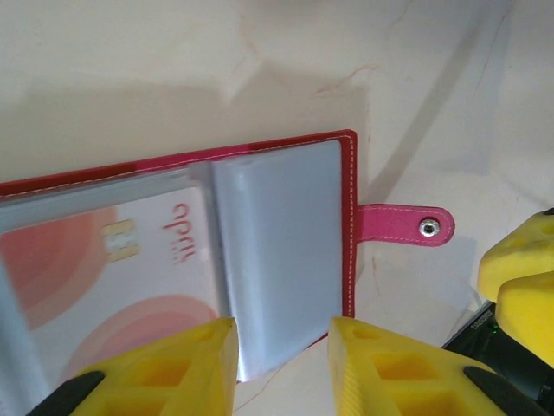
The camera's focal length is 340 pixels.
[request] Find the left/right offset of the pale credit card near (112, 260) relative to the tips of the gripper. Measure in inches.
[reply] left: 1.9 in
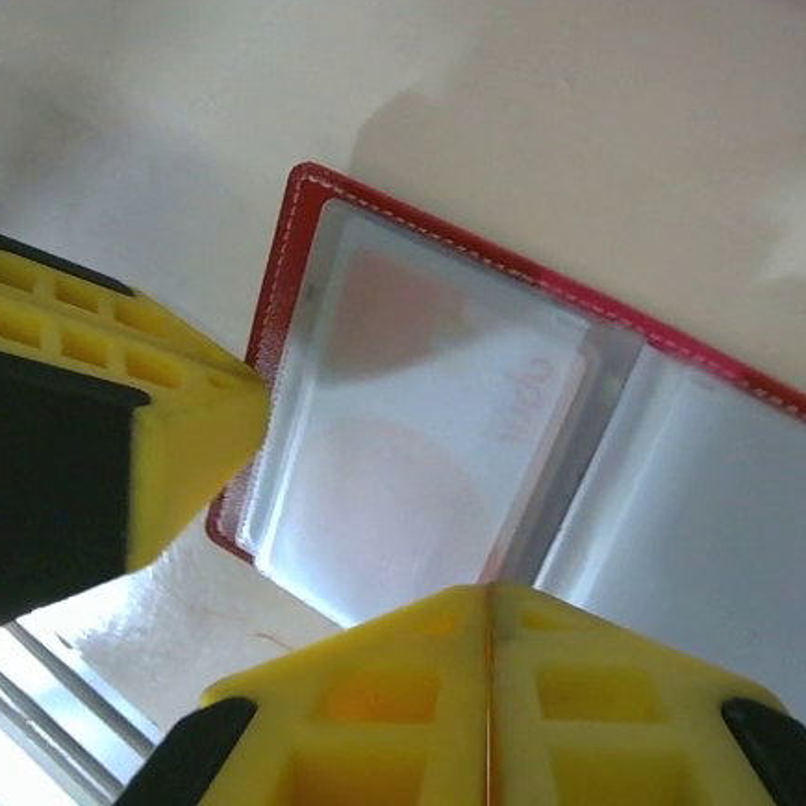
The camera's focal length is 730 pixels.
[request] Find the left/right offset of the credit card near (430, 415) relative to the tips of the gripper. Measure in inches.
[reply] left: 0.5 in
